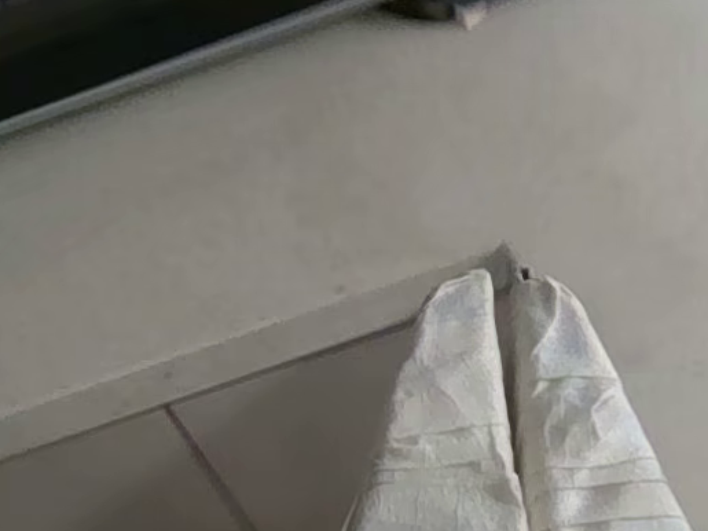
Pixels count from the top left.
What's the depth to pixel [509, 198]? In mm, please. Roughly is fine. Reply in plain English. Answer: Pixel [509, 198] appears at a camera distance of 530 millimeters.
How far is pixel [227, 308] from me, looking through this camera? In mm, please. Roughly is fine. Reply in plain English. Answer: The estimated depth of pixel [227, 308] from the camera is 516 millimeters.
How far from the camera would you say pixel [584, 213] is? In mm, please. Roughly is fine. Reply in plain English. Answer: The distance from the camera to pixel [584, 213] is 513 millimeters.
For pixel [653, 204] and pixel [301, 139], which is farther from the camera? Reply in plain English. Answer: Between pixel [301, 139] and pixel [653, 204], the one that lies farther from the camera is pixel [301, 139].
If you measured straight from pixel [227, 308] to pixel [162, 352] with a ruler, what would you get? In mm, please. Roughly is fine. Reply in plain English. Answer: Pixel [227, 308] and pixel [162, 352] sit about 44 millimeters from each other.
